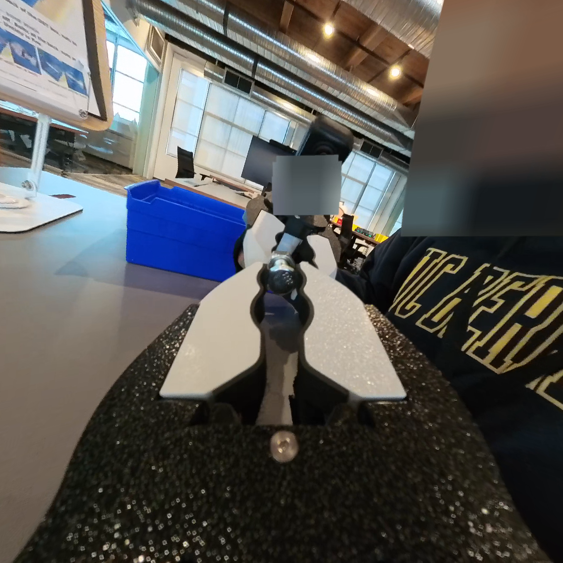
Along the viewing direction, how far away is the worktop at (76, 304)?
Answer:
0.23m.
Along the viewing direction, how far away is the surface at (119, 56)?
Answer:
4.67m.
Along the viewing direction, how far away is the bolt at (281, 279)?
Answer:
0.13m.
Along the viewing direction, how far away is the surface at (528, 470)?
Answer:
0.14m.
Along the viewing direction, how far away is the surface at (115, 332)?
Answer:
0.22m.
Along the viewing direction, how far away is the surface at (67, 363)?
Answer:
0.17m.
